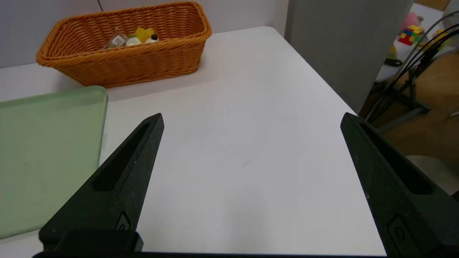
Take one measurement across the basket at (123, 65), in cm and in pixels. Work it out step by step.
True size ≈ 27.8 cm
Edges: (36, 59), (210, 35)
Apparent size = √((210 − 36)² + (59 − 35)²) = 176 px
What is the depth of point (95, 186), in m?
0.076
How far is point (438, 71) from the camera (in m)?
1.782
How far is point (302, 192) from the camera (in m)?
0.283
